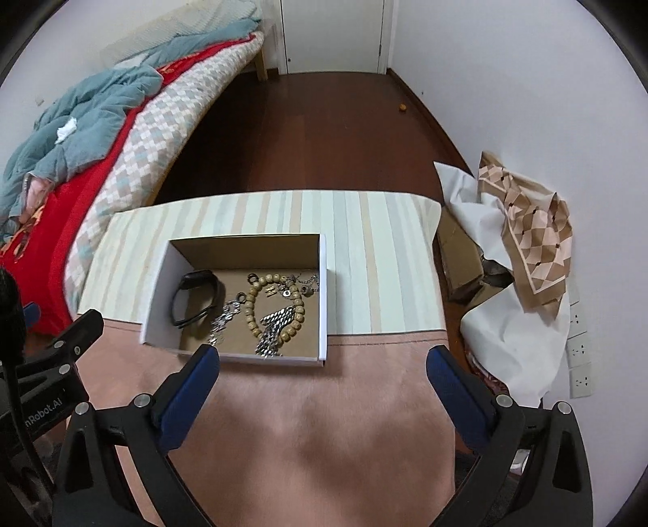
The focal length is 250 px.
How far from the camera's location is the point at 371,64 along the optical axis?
1.563m

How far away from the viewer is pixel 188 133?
1.809 ft

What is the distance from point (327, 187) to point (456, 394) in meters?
0.981

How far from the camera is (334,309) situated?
0.281m

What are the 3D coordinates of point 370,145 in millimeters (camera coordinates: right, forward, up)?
(240, 1106, 643)

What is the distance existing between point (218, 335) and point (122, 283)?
20.1 centimetres

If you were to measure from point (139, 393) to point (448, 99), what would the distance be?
61.64 inches

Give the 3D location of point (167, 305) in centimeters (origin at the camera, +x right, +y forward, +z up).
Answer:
(-17.1, 23.8, -3.3)

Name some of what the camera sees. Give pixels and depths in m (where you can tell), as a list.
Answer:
- white cardboard box (322, 284): 0.216 m
- pink cloth (316, 426): 0.225 m
- patterned bag (535, 235): 0.485 m
- wooden bead bracelet (249, 308)
- black band (195, 298)

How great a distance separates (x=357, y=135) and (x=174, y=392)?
53.00 inches

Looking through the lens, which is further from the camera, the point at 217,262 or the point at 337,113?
the point at 337,113

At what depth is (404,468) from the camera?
19.9cm

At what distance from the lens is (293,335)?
0.873 ft

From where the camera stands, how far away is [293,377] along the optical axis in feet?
0.816

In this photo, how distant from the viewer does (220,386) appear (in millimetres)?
242

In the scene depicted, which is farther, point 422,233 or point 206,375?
point 422,233

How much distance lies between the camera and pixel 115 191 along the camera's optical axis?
369 millimetres

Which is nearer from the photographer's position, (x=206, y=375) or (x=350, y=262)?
(x=206, y=375)
